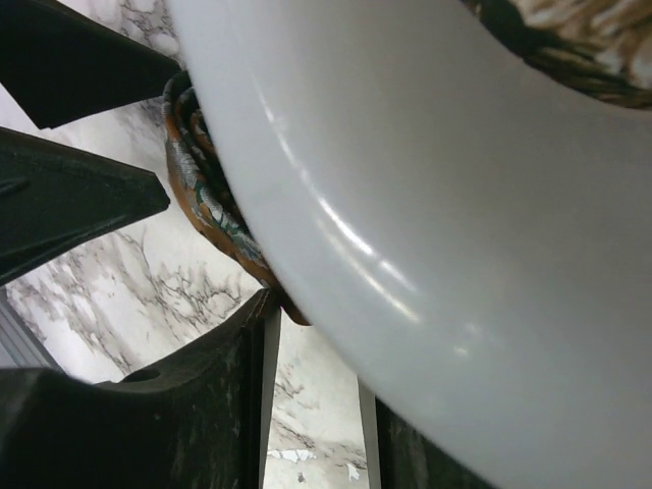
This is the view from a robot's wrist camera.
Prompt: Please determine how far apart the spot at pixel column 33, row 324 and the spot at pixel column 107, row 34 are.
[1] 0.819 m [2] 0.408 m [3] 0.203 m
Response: [2]

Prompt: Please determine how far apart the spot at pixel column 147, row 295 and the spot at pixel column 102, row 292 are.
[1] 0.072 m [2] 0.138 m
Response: [1]

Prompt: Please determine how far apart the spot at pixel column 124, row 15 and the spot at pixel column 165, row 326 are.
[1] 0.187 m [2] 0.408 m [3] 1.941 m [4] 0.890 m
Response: [1]

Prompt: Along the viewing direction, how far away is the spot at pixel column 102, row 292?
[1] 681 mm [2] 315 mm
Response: [2]

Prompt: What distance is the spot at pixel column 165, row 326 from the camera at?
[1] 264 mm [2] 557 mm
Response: [1]

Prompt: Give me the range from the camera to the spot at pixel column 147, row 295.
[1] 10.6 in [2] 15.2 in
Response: [1]

